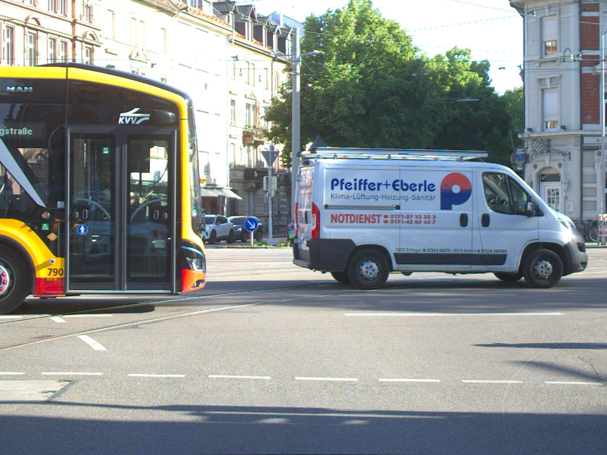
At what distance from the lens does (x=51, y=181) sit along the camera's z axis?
16.5m

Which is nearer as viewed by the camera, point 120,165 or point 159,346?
point 159,346

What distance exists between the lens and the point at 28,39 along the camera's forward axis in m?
67.1

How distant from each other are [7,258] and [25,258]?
22 cm

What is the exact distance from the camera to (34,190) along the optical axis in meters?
16.5

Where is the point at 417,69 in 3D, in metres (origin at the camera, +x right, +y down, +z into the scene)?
(6.07, -8.31, 68.99)

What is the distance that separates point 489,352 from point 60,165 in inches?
298

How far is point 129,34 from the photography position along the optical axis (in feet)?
258

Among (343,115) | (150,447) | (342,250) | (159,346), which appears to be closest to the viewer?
(150,447)

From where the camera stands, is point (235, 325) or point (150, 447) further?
point (235, 325)

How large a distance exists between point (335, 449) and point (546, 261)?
48.3ft

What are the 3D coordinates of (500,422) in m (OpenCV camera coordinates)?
(1.37, 1.35, 9.07)

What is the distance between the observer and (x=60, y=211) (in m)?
16.7

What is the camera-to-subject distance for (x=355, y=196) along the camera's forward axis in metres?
21.4

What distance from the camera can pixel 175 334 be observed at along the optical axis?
564 inches

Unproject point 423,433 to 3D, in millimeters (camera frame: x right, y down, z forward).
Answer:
(791, 1355, 8605)

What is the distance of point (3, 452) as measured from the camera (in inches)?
298

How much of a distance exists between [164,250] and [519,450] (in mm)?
9360

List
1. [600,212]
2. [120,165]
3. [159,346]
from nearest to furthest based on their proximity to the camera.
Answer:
[159,346], [120,165], [600,212]

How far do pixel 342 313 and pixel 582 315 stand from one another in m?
3.19

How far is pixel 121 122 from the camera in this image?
54.8 feet

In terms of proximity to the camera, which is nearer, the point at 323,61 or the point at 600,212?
the point at 600,212

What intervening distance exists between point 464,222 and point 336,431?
44.1ft
